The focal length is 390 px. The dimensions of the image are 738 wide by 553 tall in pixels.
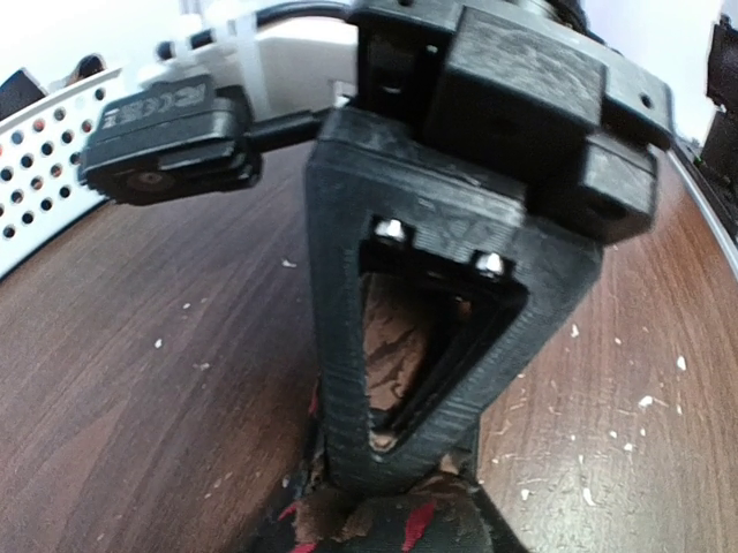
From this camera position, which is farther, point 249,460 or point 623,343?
point 623,343

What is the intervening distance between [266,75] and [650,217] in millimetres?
94

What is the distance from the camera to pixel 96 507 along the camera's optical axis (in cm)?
8.7

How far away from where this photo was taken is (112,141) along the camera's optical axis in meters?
0.080

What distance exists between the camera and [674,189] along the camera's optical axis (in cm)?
24.9

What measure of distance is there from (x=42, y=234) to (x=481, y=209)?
25.5 cm

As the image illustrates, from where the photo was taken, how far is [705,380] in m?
0.122

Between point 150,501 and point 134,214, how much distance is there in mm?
179

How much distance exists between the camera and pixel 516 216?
0.072 metres

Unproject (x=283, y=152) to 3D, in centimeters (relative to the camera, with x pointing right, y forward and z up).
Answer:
(-6.9, 26.2, 9.7)

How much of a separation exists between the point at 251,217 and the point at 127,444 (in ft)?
0.437

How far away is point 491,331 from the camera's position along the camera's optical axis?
8.3cm

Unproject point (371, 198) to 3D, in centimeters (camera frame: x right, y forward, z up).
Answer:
(-0.1, 7.2, 1.7)

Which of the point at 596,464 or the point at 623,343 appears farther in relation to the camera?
the point at 623,343

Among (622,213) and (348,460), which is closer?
(622,213)

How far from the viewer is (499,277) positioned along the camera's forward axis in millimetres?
77

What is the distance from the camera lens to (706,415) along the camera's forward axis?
110mm

